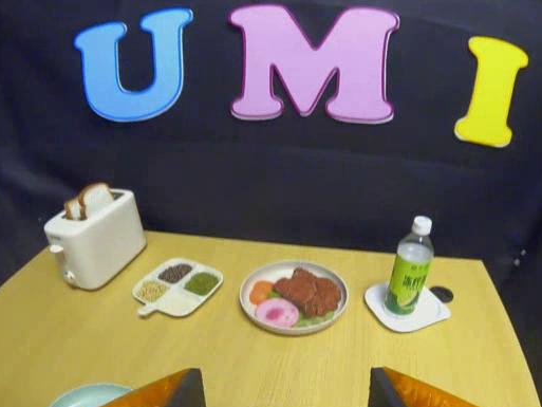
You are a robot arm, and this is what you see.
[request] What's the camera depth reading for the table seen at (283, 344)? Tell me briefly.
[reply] Roughly 20.6 inches.
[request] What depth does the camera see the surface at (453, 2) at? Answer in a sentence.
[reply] I'd say 20.8 inches.
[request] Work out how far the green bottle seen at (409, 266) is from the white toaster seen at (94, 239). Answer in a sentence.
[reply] I'd say 24.2 inches.
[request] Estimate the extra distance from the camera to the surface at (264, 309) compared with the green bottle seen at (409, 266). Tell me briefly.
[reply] Roughly 3.7 inches farther from the camera.
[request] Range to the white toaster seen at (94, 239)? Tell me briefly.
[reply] 26.2 inches, roughly.
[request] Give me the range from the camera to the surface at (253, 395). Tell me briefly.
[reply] Around 16.6 inches.
